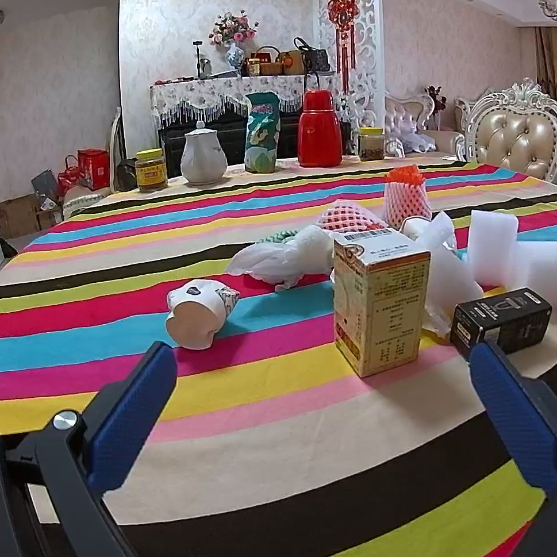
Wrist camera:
1. To approach the red thermos at [320, 138] from the side facing the white teapot at [205, 158], do I come in from the right or left, in the camera view?
Left.
2. Pushing the red thermos at [320, 138] away from the tipped paper cup at [199, 313]: right or left, camera view?
Right.
3. Starting from the centre of the picture, which direction leads away from the yellow carton at [380, 304], right or left?
Left.
